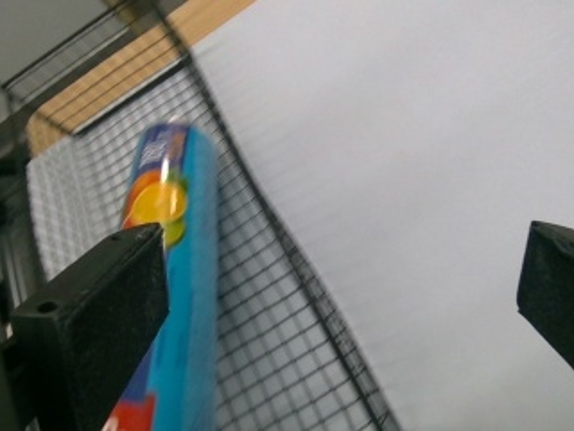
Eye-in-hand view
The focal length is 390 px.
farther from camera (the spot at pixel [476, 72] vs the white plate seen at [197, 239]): no white plate visible
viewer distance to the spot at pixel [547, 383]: 19.9 cm
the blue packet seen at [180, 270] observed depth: 20.8 cm
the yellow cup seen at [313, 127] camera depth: not visible
